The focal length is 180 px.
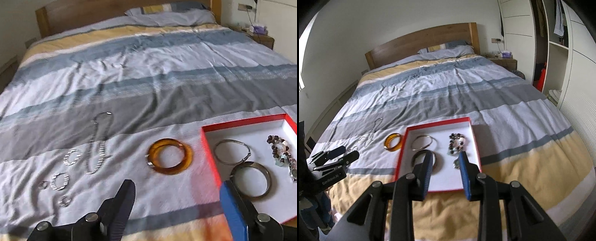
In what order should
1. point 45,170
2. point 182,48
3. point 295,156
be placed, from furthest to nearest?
point 182,48 > point 45,170 > point 295,156

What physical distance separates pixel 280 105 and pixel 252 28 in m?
1.566

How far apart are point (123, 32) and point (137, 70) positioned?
0.729 meters

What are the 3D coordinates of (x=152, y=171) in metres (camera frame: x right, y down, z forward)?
(0.006, 0.088, 0.295)

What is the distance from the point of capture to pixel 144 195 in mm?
260

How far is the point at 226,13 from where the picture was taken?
59.50 inches

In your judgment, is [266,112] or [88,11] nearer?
[266,112]

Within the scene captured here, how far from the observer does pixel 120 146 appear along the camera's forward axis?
0.346 metres

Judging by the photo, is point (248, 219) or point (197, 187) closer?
point (248, 219)

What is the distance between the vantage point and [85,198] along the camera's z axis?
268mm

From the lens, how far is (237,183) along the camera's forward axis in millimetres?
247

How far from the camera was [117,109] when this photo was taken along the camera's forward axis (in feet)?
1.471

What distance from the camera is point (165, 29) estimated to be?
1.183 metres

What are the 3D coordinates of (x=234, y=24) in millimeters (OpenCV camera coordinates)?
(901, -1122, 1585)

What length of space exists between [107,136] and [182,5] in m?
1.526

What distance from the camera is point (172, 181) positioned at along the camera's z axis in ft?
0.900

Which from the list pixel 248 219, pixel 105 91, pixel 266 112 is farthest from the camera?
pixel 105 91

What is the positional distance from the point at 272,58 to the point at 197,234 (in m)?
0.784

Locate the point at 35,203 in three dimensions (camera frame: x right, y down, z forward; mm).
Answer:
(-231, 152, 263)

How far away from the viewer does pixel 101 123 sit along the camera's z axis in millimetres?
412

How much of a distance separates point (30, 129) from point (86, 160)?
276mm

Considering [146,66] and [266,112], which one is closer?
[266,112]

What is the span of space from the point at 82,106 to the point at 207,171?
0.384 meters
